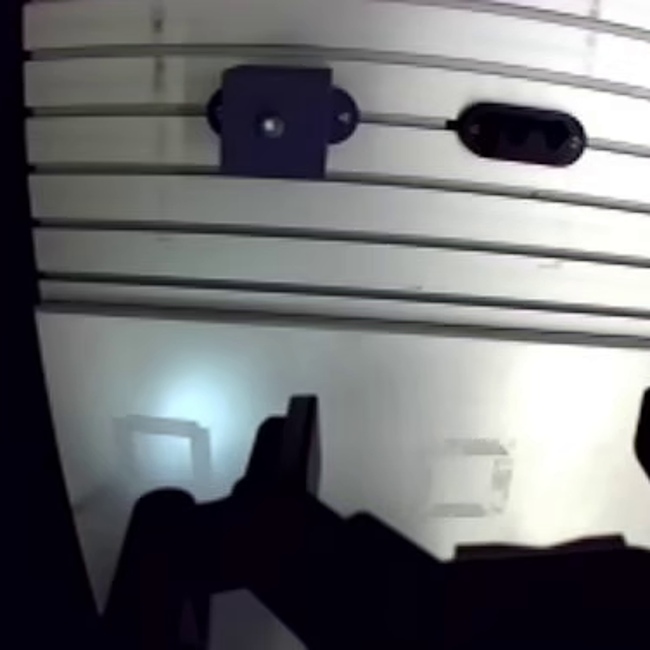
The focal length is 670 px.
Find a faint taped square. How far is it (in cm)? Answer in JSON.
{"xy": [471, 460], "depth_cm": 63.5}
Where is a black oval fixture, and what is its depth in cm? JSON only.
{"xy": [516, 133], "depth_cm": 49.3}
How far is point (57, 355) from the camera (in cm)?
57.5
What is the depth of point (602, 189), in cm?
53.1
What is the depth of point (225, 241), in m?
0.55
